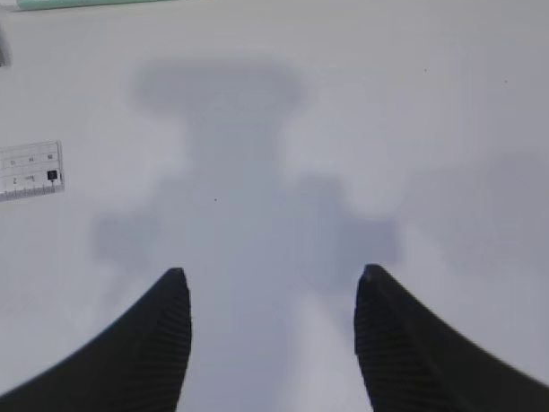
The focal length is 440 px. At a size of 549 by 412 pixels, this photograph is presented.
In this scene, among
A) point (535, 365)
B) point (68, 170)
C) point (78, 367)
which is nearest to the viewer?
point (78, 367)

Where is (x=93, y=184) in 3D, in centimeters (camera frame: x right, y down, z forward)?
(-10.1, -1.2, 24.8)

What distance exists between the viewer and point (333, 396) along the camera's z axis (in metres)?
0.227

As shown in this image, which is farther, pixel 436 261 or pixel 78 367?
pixel 436 261

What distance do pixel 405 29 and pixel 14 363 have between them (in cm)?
28.0

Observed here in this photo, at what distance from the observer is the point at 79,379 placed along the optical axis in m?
0.070

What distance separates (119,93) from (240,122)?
7.3cm

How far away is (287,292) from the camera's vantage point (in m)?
0.234

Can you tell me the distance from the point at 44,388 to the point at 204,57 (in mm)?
217

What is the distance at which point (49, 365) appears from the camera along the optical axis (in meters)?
0.237

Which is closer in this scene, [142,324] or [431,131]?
[142,324]

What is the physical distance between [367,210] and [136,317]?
166 millimetres

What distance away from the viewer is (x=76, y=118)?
0.829ft

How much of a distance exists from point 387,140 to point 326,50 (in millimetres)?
62

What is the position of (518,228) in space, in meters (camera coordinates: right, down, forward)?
(0.126, 0.011, 0.230)

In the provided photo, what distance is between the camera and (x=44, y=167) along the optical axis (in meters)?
0.249

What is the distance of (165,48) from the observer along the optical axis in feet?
0.835

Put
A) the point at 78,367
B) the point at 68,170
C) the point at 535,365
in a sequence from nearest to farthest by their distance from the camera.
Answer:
1. the point at 78,367
2. the point at 535,365
3. the point at 68,170

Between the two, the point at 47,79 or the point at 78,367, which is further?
the point at 47,79

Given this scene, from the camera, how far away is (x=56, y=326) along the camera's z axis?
9.42 inches

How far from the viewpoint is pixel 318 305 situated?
0.232m

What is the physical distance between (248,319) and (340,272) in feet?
0.177

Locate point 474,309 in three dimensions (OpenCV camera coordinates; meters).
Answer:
(0.101, 0.052, 0.227)
